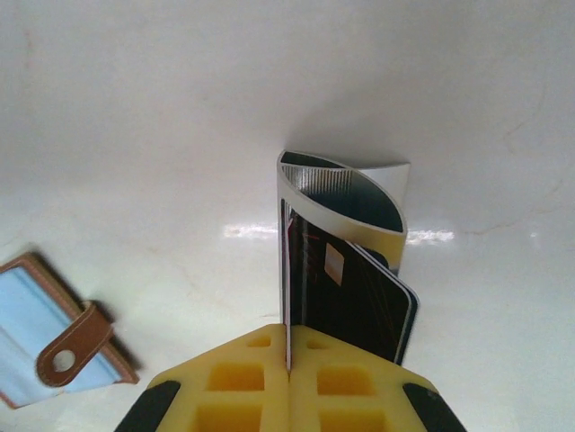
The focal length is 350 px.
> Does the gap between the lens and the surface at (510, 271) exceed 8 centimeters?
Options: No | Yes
Yes
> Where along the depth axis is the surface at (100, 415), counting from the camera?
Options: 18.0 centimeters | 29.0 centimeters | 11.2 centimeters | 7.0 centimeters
29.0 centimeters
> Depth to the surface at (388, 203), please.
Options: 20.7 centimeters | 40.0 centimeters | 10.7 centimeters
10.7 centimeters
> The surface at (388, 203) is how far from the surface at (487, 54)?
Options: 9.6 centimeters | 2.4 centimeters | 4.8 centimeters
4.8 centimeters
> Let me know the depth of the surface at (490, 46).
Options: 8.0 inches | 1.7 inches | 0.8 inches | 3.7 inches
3.7 inches
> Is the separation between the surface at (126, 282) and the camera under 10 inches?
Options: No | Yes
Yes
